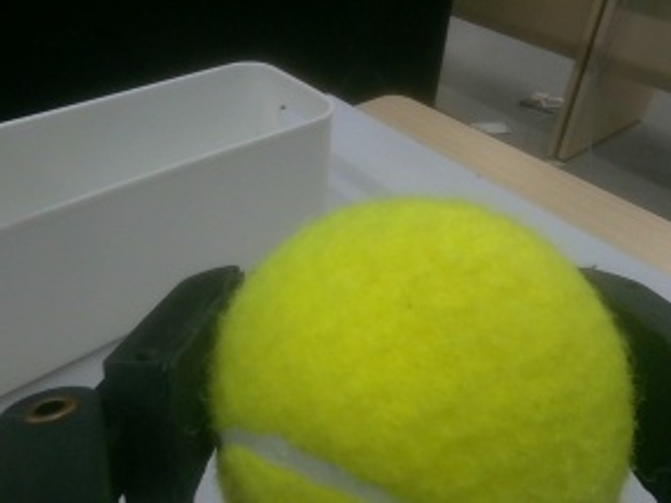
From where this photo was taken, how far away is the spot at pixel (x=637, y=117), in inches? 75.7
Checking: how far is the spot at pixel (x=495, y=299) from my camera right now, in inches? 2.4
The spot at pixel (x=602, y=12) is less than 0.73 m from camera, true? nope
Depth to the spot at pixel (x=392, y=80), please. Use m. 1.472
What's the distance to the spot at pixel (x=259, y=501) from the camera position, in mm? 64
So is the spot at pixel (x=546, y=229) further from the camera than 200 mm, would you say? yep
